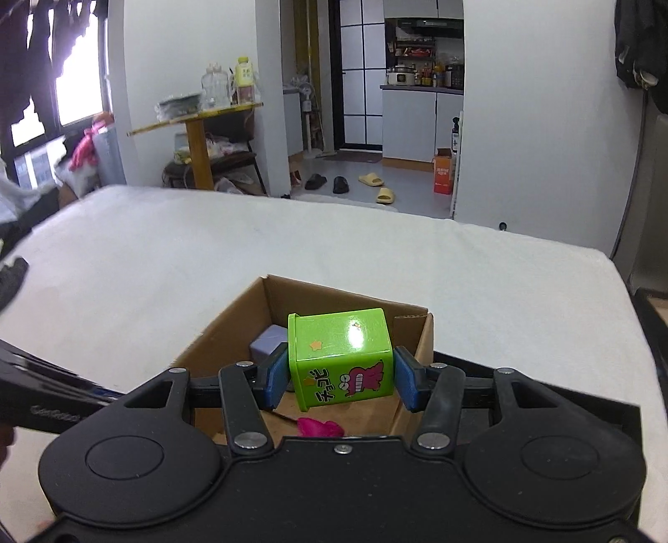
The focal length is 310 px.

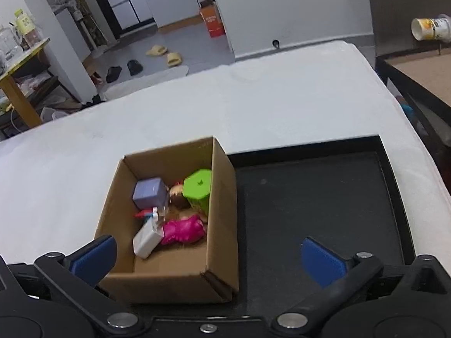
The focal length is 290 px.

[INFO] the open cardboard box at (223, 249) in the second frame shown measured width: 0.177 m
